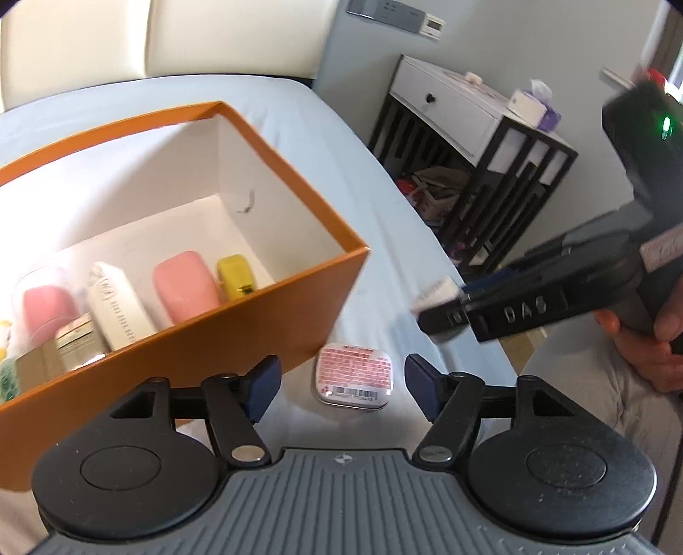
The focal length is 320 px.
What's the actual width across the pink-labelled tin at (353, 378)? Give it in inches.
approximately 2.4 in

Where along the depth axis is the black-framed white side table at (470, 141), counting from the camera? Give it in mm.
approximately 670 mm

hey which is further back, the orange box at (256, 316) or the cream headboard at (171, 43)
the cream headboard

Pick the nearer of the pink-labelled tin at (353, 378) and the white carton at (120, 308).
the white carton

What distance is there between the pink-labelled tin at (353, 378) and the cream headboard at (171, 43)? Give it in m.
approximately 0.838 m

